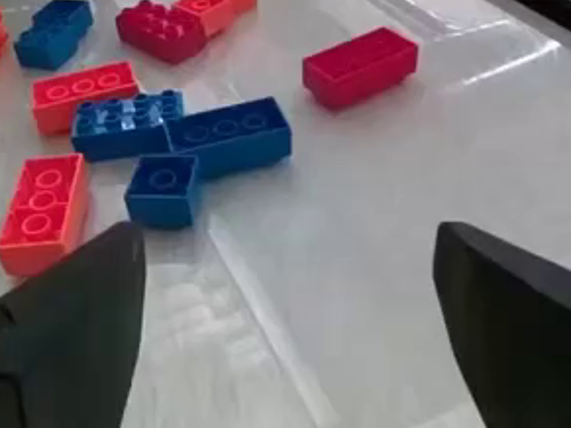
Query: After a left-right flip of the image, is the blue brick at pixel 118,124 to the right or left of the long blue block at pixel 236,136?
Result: right
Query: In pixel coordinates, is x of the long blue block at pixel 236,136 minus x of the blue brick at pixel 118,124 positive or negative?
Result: positive
